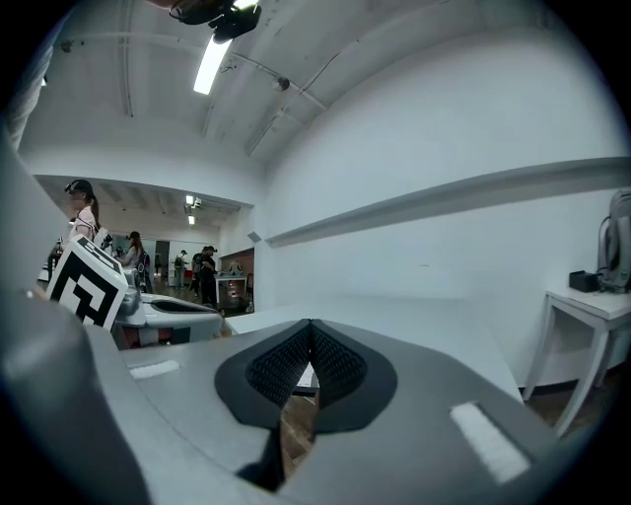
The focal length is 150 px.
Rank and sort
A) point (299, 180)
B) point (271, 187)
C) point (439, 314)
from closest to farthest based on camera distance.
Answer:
point (439, 314), point (299, 180), point (271, 187)

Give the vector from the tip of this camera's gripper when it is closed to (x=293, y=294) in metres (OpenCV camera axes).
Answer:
(-0.283, 0.549, 1.822)

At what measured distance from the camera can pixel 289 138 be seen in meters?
1.982

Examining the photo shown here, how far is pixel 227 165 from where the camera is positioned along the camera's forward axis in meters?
2.051

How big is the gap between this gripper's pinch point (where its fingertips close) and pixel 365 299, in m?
1.015

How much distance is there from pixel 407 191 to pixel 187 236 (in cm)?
662.4

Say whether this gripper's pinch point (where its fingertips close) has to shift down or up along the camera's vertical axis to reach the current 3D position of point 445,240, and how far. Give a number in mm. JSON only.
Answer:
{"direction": "up", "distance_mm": 112}

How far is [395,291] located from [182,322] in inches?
46.54

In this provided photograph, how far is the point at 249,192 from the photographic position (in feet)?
7.577

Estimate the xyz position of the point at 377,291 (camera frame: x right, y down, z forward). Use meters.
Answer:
(0.494, 0.336, 1.113)

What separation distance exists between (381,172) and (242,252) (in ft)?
11.952

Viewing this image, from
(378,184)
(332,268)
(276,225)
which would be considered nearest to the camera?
(378,184)

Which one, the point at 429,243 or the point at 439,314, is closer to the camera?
the point at 439,314

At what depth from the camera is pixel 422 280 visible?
87.7 cm

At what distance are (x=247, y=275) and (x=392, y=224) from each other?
309.7 centimetres

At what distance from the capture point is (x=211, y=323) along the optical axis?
0.467 ft

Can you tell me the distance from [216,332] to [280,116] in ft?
7.552

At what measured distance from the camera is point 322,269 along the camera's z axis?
1562 mm

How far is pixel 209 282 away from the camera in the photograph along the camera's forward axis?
288.5 cm

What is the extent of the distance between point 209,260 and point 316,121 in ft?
11.057

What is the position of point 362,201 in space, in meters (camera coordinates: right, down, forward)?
(0.368, -0.371, 1.102)

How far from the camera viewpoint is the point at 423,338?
1.237 feet

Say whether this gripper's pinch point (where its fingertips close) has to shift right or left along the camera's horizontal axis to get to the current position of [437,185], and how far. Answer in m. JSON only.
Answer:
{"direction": "right", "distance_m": 0.745}

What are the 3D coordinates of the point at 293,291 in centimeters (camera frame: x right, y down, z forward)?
(-28.9, 56.2, 193.3)

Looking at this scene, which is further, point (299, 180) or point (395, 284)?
point (299, 180)

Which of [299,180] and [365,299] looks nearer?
[365,299]

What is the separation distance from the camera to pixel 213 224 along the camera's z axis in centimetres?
513.4
